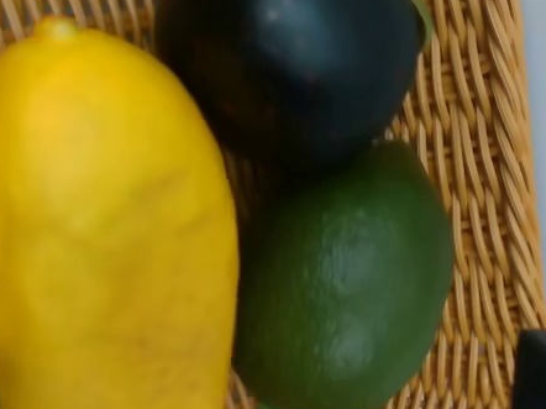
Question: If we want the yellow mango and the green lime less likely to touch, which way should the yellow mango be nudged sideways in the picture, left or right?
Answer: left

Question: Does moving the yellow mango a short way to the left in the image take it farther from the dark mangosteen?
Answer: yes

